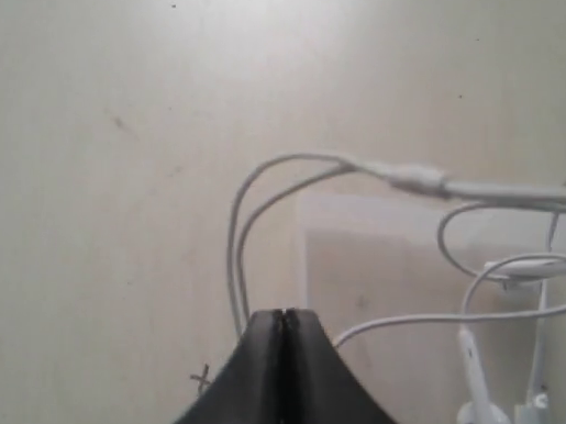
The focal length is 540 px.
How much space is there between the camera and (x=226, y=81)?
0.744 ft

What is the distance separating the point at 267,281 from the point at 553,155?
0.133 m

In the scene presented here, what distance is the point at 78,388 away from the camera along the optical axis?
0.163m

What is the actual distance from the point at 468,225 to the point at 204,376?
0.364 ft

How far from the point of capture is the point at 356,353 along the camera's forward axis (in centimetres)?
17.7

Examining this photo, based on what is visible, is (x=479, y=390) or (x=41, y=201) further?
(x=41, y=201)

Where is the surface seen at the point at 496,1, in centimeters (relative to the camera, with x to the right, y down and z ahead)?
(10.7, -10.5, 27.1)

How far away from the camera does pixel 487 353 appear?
0.181m

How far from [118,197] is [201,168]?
0.105 feet

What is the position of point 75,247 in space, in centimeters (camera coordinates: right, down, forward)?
(-7.0, 1.2, 18.4)

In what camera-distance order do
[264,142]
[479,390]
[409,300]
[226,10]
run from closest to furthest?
1. [479,390]
2. [409,300]
3. [264,142]
4. [226,10]

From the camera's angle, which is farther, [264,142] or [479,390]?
[264,142]

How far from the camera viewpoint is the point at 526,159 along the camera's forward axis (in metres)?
0.223

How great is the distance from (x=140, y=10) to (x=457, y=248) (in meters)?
0.170

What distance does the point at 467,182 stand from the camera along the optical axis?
0.670 feet

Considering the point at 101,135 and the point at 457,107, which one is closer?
the point at 101,135

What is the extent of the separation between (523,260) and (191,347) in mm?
113

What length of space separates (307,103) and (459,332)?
10.8cm

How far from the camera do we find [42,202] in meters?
0.191

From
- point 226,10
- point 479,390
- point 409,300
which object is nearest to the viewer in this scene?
point 479,390

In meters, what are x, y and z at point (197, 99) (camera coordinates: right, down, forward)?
(-0.035, -0.046, 0.221)

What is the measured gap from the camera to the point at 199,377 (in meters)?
0.168

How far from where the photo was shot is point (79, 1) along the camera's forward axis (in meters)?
0.240
